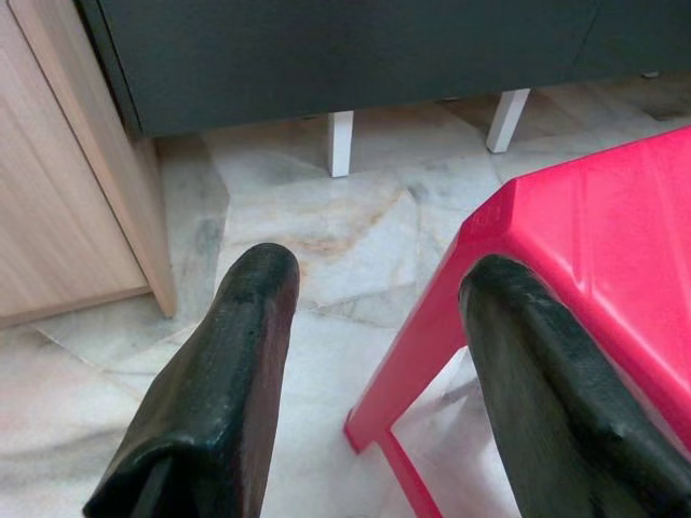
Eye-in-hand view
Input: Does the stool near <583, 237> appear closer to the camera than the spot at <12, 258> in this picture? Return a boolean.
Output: True
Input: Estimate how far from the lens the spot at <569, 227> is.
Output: 25.9cm
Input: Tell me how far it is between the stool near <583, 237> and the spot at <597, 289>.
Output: 3.9cm
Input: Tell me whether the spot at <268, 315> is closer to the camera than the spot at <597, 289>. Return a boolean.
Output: True
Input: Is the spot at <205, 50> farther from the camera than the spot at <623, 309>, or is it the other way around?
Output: The spot at <205, 50>
